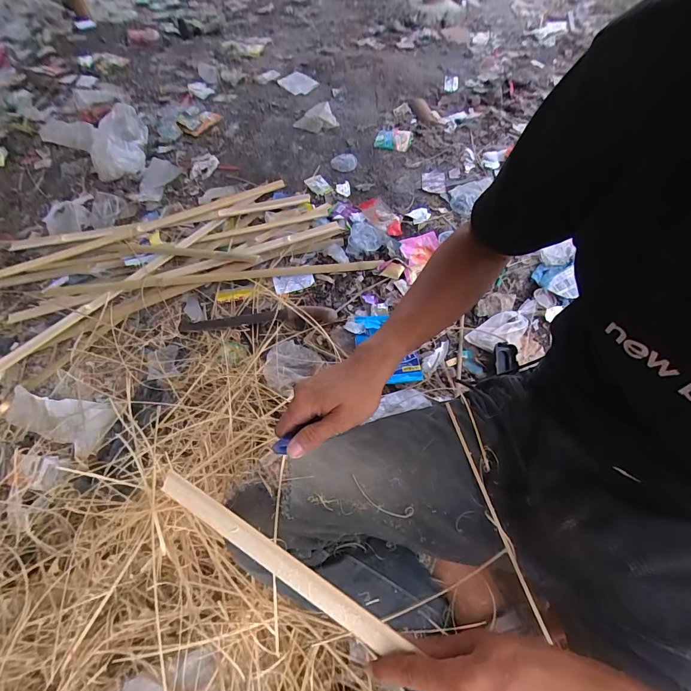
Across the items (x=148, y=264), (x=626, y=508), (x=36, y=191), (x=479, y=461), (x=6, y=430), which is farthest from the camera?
(x=36, y=191)

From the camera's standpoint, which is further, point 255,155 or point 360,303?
point 255,155

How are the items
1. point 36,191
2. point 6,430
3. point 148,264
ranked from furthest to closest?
point 36,191 → point 148,264 → point 6,430

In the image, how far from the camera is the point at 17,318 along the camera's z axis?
0.911 m

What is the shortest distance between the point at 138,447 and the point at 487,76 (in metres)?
1.727

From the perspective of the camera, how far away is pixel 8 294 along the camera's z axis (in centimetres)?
97.7

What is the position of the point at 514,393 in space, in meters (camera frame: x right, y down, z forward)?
(0.224, 0.064, 0.465)

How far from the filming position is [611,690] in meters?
0.228

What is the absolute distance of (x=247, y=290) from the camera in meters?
0.936

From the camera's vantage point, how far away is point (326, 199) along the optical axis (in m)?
1.067

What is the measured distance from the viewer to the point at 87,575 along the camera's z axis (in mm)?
523

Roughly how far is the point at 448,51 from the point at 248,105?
34.43 inches

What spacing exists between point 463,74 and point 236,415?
1534 millimetres

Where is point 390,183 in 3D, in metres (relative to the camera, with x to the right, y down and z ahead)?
(0.141, -0.511, 1.107)

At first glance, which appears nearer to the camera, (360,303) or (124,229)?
(360,303)

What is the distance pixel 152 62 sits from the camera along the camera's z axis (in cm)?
147.6

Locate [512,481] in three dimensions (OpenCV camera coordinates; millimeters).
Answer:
(197, 160, 413)

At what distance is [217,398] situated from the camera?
2.433 feet

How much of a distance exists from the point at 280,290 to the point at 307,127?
0.675m

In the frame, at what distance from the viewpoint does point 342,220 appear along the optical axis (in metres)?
1.017

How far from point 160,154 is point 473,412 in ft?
4.267

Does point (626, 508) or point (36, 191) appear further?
point (36, 191)

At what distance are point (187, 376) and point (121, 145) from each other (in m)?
0.837
